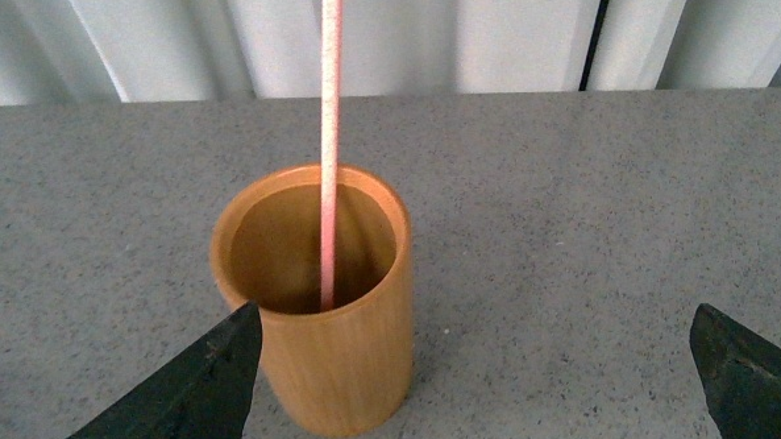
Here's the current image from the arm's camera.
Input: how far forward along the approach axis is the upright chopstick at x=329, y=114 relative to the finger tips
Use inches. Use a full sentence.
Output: Projected onto the approach axis, the distance from the fingertips to the upright chopstick at x=329, y=114 comes to 5.3 in.
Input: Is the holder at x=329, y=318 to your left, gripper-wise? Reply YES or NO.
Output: YES
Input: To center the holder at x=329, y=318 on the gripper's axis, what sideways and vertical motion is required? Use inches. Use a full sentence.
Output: Aligning the claw with the holder at x=329, y=318 in the end effector's frame takes 1.6 in left and 2.3 in down.
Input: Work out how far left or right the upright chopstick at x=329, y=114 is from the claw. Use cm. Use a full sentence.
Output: I need to move sideways to line up with the upright chopstick at x=329, y=114, and the move is 4.8 cm left.
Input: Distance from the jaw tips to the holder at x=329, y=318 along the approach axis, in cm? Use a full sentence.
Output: Along the tool axis, the holder at x=329, y=318 sits beyond the tool tip by 6.3 cm.
